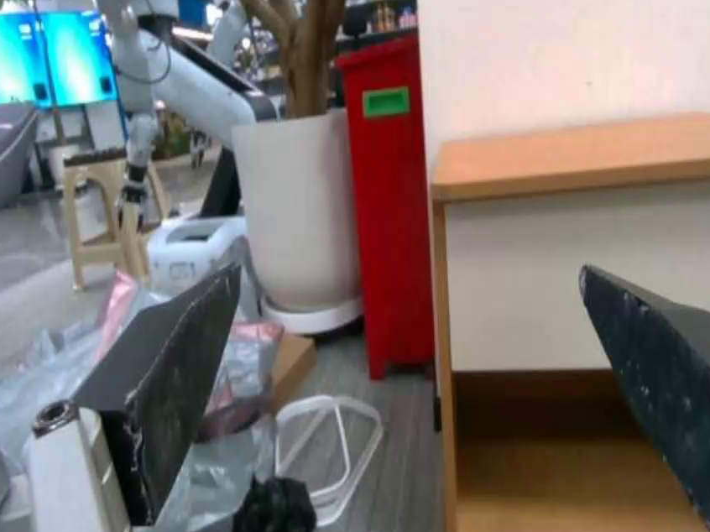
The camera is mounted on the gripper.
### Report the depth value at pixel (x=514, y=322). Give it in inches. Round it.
roughly 16 in

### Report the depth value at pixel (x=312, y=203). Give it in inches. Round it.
roughly 40 in

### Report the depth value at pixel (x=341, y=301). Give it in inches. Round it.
roughly 45 in

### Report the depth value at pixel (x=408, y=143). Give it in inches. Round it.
roughly 35 in

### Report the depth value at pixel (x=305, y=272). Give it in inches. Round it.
roughly 43 in

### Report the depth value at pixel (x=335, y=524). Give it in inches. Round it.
roughly 26 in

